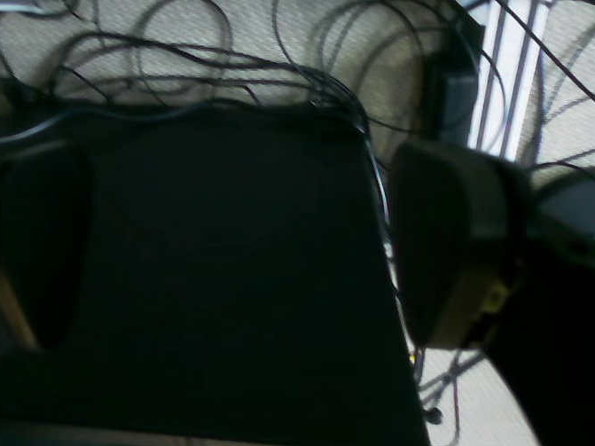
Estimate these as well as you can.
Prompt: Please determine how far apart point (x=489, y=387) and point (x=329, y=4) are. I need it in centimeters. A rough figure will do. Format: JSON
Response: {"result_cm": 71}

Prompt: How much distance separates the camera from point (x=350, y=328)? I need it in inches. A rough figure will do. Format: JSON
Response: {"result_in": 13}

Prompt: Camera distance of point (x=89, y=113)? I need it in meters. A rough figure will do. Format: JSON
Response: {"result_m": 0.60}

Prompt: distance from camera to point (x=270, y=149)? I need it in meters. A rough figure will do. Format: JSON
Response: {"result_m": 0.54}

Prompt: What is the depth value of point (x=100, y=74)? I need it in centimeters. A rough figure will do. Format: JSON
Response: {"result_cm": 64}

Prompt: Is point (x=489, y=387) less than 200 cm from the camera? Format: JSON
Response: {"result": true}

